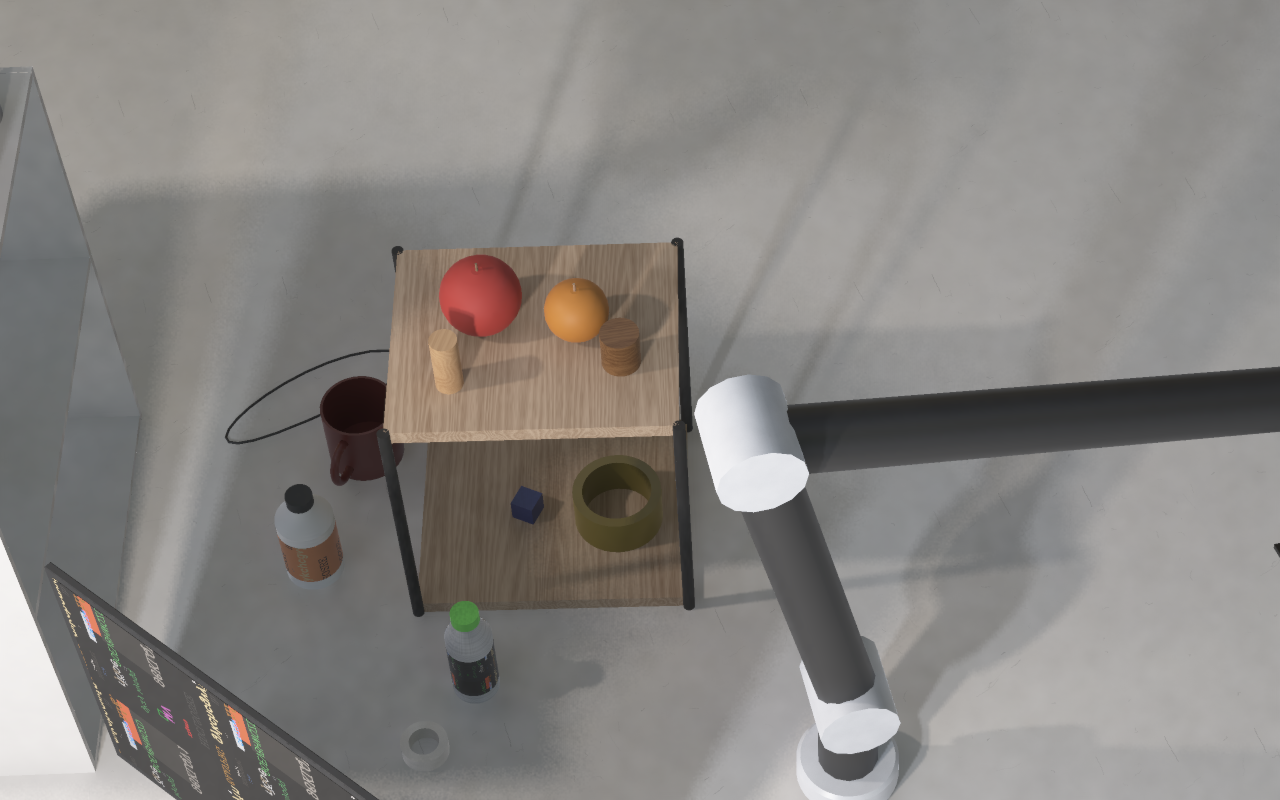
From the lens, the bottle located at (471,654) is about 2.72 m away.
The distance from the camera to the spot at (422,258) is 2.76 m.
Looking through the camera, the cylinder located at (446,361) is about 2.61 m away.
